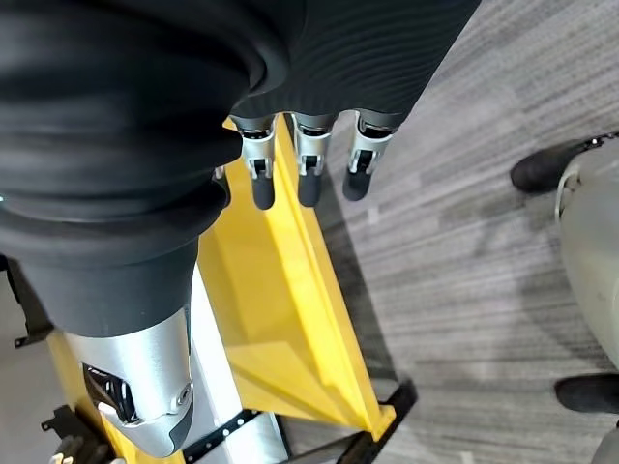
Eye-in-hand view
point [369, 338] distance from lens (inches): 27.6
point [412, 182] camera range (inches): 22.9
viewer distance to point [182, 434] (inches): 3.9
